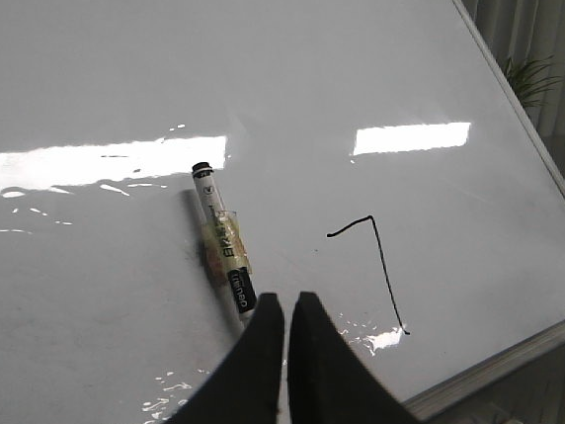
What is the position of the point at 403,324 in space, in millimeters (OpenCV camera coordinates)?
(95, 88, 387)

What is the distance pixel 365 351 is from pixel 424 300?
3.11 inches

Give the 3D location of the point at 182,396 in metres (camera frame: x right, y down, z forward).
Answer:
(-0.057, 0.106, 0.287)

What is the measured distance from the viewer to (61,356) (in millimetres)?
267

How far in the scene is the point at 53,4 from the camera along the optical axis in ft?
1.155

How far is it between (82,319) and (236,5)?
0.314 meters

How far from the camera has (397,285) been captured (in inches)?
15.81

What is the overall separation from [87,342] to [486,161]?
0.455 m

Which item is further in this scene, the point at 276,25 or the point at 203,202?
the point at 276,25

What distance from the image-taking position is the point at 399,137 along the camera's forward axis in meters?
0.489

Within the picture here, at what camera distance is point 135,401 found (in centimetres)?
27.5

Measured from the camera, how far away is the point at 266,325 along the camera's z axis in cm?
9.5

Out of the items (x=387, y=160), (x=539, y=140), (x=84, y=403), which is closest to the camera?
(x=84, y=403)

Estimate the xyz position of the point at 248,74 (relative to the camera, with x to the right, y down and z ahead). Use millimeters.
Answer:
(-30, -121, 423)

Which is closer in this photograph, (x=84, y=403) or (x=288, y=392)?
(x=288, y=392)

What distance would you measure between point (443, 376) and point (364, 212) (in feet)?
0.466

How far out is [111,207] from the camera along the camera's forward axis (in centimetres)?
31.4

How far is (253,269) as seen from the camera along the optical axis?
1.129ft

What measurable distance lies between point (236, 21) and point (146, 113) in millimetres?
146

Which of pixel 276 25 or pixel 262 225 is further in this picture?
pixel 276 25

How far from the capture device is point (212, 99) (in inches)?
15.39

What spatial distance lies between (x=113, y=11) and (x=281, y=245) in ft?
0.732

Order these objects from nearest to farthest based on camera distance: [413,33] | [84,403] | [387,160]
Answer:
[84,403]
[387,160]
[413,33]
